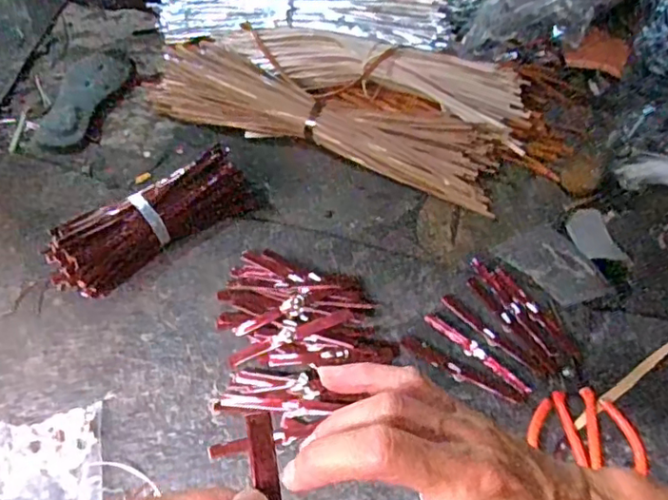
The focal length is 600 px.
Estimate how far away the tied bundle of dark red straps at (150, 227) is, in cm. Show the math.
Edge pixels: (51, 279), (247, 181)
Actual size ≈ 27.4 cm
Apparent size = sqrt((247 - 51)^2 + (279 - 181)^2) = 219 px
Depth = focal length * actual size / apparent size = 600 * 27.4 / 219 = 75.1 cm
